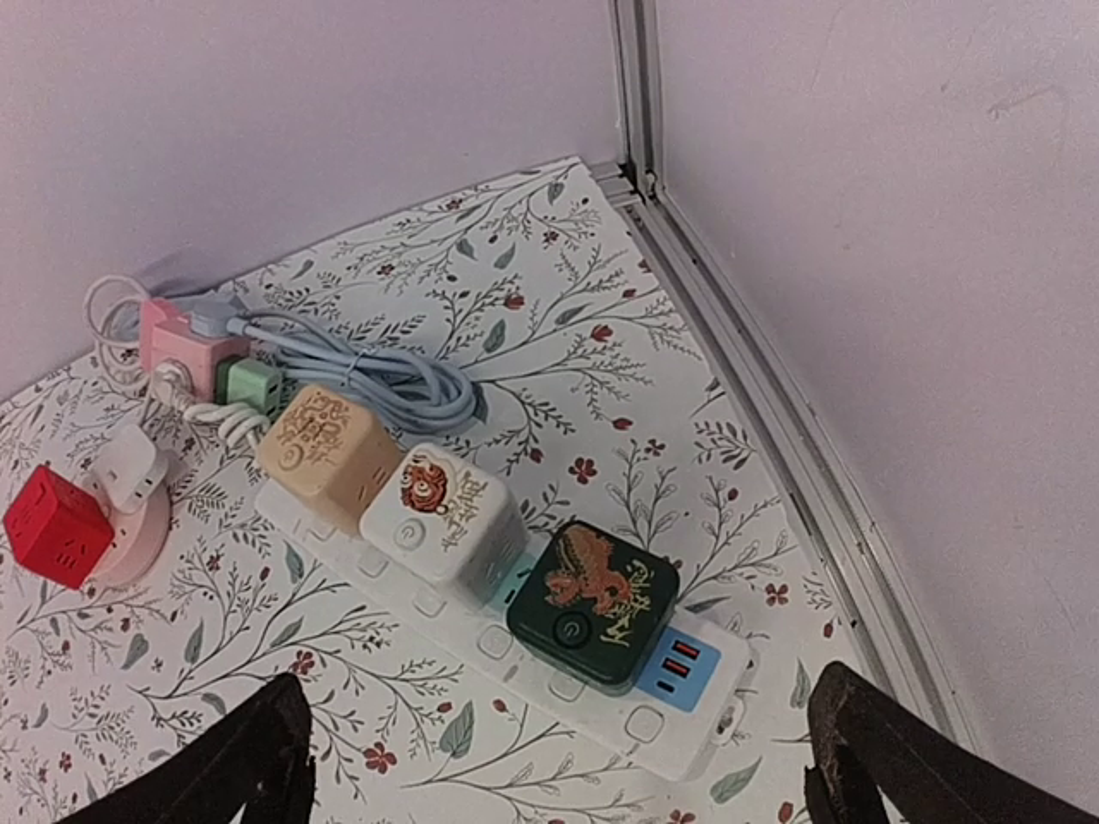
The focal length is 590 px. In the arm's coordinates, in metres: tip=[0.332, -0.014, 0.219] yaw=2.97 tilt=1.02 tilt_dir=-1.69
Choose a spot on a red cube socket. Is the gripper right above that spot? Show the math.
Red cube socket: at (59, 531)
Where the gripper would land: (594, 735)
Offset right in the picture ≈ -0.352 m
Offset up in the picture ≈ 0.092 m
Picture right, in the arm's axes = (cos(yaw), sin(yaw)) = (cos(2.97), sin(2.97)) = (-0.985, 0.171)
Picture up, in the arm's axes = (-sin(yaw), cos(yaw)) = (-0.171, -0.985)
Move = offset right · picture right + offset up · picture up = -0.352 · (-0.985, 0.171) + 0.092 · (-0.171, -0.985) = (0.331, -0.151) m
Target = tip + move = (0.332, -0.014) + (0.331, -0.151) = (0.663, -0.165) m
Length of the move = √(0.331² + (-0.151)²) = 0.364 m
Lined up (within 0.02 m)? 0.364 ≥ 0.02, so no
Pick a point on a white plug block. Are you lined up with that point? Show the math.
White plug block: at (443, 515)
Where the gripper would land: (594, 735)
Offset right in the picture ≈ -0.059 m
Offset up in the picture ≈ 0.092 m
Picture right, in the arm's axes = (cos(yaw), sin(yaw)) = (cos(2.97), sin(2.97)) = (-0.985, 0.171)
Picture up, in the arm's axes = (-sin(yaw), cos(yaw)) = (-0.171, -0.985)
Move = offset right · picture right + offset up · picture up = -0.059 · (-0.985, 0.171) + 0.092 · (-0.171, -0.985) = (0.042, -0.101) m
Target = tip + move = (0.332, -0.014) + (0.042, -0.101) = (0.374, -0.115) m
Length of the move = √(0.042² + (-0.101)²) = 0.109 m
Lined up (within 0.02 m)? 0.109 ≥ 0.02, so no
